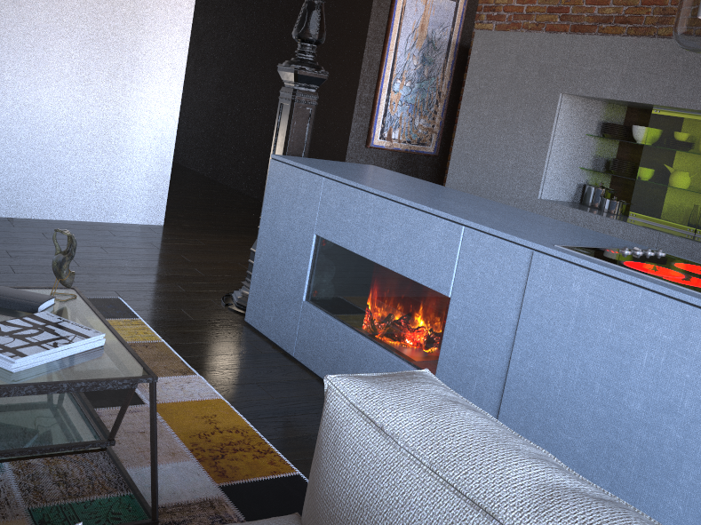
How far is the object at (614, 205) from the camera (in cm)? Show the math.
Edges: (599, 202), (629, 210)
Physical size ≈ 20.0 cm
Size in the image = sqrt((629 - 599)^2 + (210 - 202)^2) = 31 px
Focal length ≈ 790 px
Distance = focal length * physical size / size in the image = 790 * 20.0 / 31 = 509.7 cm
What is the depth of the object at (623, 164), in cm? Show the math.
Edges: (610, 167), (637, 164)
Physical size ≈ 18.6 cm
Size in the image = sqrt((637 - 610)^2 + (167 - 164)^2) = 27 px
Distance = focal length * physical size / size in the image = 790 * 18.6 / 27 = 544.2 cm
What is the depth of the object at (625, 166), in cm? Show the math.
Edges: (610, 165), (637, 165)
Physical size ≈ 18.5 cm
Size in the image = 637 - 610 = 27 px
Distance = focal length * physical size / size in the image = 790 * 18.5 / 27 = 541.3 cm
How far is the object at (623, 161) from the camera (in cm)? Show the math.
Edges: (611, 161), (635, 161)
Physical size ≈ 16.3 cm
Size in the image = 635 - 611 = 24 px
Distance = focal length * physical size / size in the image = 790 * 16.3 / 24 = 536.5 cm
